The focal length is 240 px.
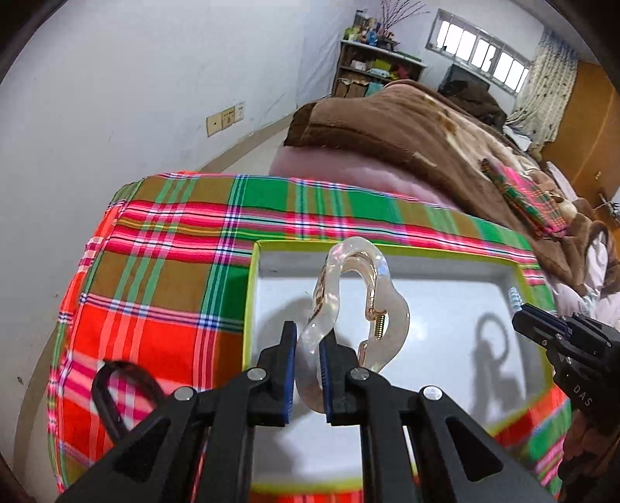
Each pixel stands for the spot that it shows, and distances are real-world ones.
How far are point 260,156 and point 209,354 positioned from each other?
1.201 metres

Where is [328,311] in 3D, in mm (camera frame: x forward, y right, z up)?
(115, 11, -22)

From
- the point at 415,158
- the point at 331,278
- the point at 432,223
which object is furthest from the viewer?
the point at 415,158

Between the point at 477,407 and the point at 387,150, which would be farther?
the point at 387,150

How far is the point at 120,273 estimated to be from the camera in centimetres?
15.6

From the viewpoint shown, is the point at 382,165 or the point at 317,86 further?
the point at 317,86

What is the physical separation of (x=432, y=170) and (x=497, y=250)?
15.4cm

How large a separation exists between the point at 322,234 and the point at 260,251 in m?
0.070

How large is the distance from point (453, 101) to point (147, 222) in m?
2.211

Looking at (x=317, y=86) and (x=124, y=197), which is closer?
(x=124, y=197)

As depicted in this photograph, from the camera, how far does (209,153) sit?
89.8 centimetres

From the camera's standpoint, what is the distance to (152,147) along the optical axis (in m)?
0.604

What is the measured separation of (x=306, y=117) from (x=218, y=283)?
0.312 m

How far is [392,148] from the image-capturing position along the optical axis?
0.305 m

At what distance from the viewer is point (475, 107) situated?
4.185 ft

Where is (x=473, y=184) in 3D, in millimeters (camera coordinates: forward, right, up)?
(408, 370, 180)

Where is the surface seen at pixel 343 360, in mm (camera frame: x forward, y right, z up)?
(88, 15, -37)

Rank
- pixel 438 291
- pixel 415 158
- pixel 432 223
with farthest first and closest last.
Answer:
pixel 415 158, pixel 432 223, pixel 438 291

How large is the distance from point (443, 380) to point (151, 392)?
204mm

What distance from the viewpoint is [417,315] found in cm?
17.5

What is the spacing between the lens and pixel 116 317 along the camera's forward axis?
13.6 centimetres

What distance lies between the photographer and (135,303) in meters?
0.146

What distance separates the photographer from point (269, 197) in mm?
226
